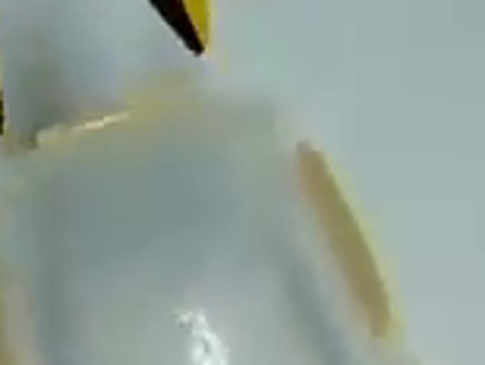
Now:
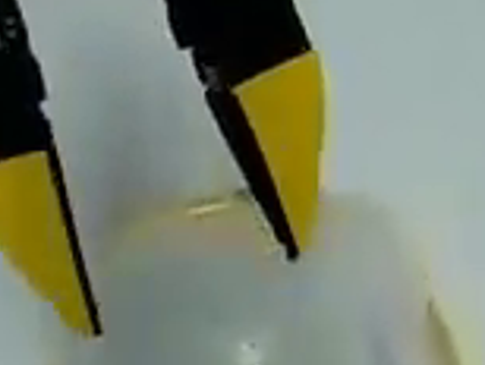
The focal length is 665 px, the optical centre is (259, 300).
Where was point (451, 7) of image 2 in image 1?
out of view
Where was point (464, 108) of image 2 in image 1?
[370, 69]
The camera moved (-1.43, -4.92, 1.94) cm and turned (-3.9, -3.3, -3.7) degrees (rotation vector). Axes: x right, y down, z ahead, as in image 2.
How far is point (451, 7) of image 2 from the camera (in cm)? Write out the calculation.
In image 1: out of view, so can't triangulate
Depth ≈ 36.6 cm
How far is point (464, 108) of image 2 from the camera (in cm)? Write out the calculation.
In image 1: (370, 69)
Lens distortion: too large to triangulate
Depth ≈ 31.8 cm
